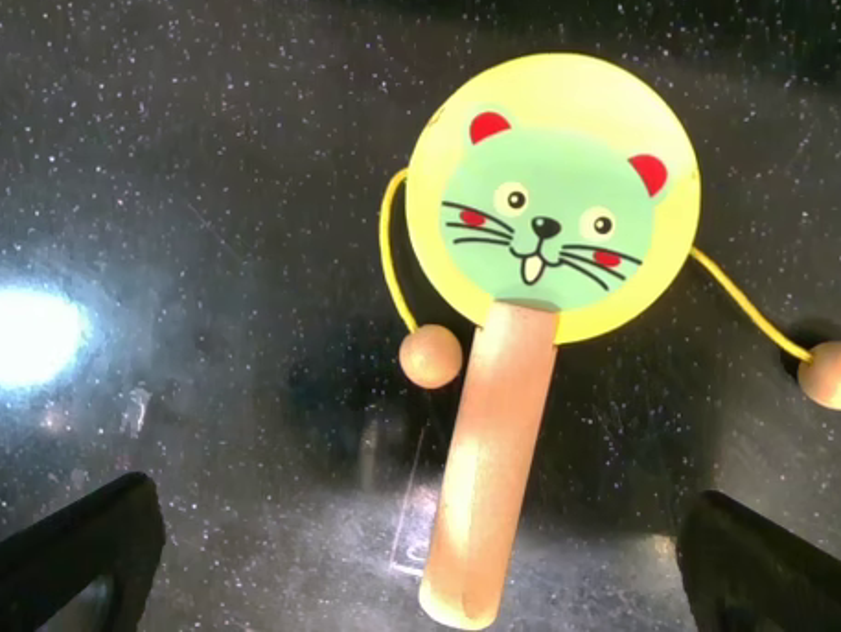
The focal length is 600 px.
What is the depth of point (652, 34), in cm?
10.8
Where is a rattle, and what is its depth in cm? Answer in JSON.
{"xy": [549, 319], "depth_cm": 10.5}
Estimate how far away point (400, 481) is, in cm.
12.6
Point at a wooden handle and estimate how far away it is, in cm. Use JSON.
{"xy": [490, 467], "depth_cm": 10.4}
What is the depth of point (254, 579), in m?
0.133
